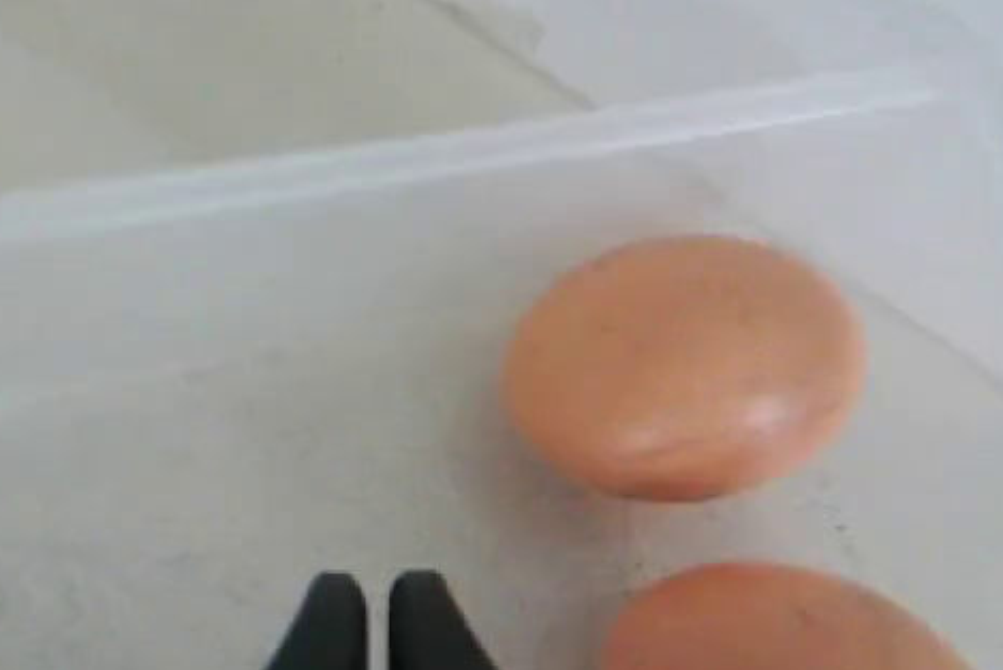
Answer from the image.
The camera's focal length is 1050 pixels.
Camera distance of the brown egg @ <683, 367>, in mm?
159
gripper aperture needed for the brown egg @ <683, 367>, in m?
0.056
